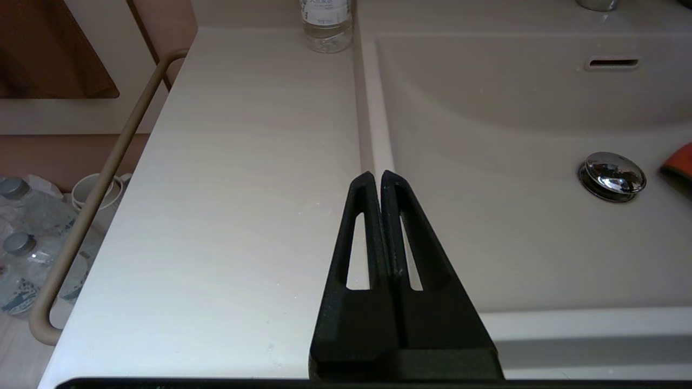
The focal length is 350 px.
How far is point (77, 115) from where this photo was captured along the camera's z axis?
0.65 m

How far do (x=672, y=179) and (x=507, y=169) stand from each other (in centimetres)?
20.1

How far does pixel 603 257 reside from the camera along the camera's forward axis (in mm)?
358

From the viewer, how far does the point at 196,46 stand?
0.47 metres

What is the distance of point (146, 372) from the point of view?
0.22m

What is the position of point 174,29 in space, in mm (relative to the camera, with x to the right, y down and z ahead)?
(-264, -262, 529)

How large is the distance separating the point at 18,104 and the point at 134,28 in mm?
313

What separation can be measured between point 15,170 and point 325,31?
0.84m

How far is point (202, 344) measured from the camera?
234mm

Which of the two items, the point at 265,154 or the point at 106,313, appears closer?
the point at 106,313

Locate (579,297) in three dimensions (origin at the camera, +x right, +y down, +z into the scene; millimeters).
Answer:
(224, 93, 328)

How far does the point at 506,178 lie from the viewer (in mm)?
420

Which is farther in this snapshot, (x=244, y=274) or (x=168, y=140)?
(x=168, y=140)

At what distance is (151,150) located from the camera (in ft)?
1.13

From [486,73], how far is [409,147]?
141 millimetres

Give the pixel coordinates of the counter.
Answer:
(238,178)

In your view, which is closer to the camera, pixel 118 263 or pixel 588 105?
pixel 118 263

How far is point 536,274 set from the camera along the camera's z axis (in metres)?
0.34
